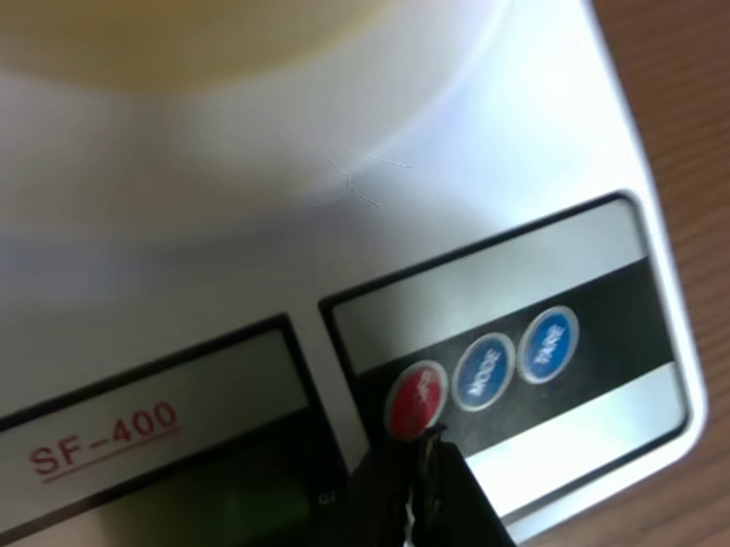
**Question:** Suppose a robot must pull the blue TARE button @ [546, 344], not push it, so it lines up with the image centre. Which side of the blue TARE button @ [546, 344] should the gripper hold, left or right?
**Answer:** Left

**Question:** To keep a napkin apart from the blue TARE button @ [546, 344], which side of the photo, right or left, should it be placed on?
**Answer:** Left

